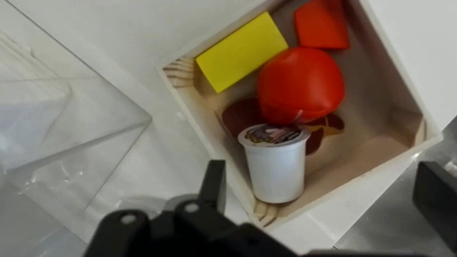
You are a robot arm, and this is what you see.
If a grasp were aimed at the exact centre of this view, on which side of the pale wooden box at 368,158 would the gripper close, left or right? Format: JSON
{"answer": "left"}

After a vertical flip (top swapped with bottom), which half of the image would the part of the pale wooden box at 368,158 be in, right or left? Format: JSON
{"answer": "right"}

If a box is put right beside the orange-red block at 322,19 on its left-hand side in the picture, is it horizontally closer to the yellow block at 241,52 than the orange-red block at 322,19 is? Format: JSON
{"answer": "yes"}

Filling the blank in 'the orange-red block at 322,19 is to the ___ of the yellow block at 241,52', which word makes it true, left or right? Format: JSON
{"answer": "right"}

